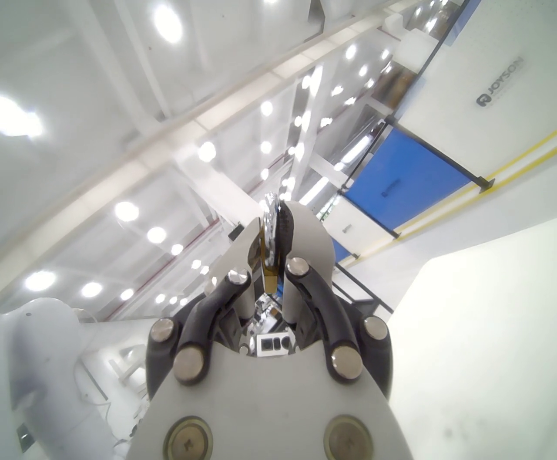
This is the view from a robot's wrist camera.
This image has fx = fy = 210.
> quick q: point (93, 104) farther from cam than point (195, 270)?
Nope
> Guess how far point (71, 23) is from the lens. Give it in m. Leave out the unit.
1.63
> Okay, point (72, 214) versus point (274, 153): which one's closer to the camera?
point (72, 214)
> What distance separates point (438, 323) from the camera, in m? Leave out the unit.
0.41
